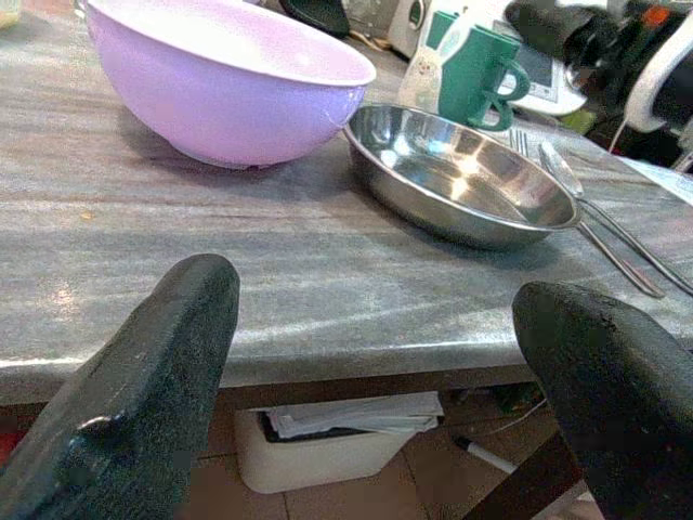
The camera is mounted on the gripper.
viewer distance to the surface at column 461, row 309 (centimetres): 20
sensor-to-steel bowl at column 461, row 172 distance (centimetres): 31
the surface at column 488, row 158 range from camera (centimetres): 32
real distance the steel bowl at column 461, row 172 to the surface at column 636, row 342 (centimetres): 26
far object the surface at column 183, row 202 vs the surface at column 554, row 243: surface at column 554, row 243
